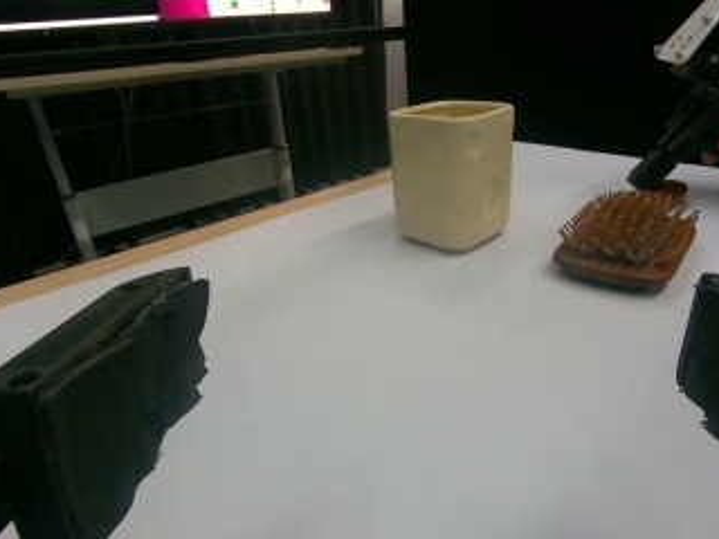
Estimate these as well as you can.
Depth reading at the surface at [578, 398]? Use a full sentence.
The surface at [578, 398] lies at roughly 0.24 m from the camera.
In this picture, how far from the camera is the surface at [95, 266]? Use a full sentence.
The range from the camera to the surface at [95, 266] is 0.45 m.
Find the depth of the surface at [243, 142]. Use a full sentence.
The surface at [243, 142] has a depth from the camera of 2.10 m.
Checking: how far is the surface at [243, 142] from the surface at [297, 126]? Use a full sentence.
The surface at [243, 142] and the surface at [297, 126] are 0.41 m apart.
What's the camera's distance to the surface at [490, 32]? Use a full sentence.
From the lens, the surface at [490, 32] is about 1.46 m away.
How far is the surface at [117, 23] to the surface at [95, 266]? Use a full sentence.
A string stretched from the surface at [117, 23] to the surface at [95, 266] would measure 1.37 m.
